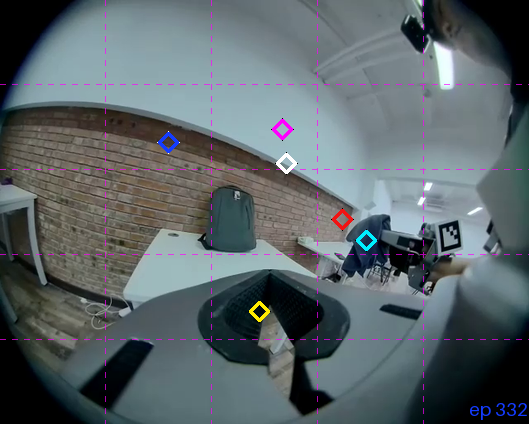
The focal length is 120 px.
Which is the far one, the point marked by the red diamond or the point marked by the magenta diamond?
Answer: the point marked by the red diamond
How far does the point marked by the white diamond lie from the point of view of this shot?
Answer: 94.1cm
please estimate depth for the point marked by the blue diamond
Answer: 61.4cm
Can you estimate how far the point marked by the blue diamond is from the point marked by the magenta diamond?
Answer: 81.4cm
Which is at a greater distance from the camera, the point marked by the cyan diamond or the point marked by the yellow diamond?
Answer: the point marked by the cyan diamond
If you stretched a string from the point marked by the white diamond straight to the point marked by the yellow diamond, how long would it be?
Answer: 99.1cm
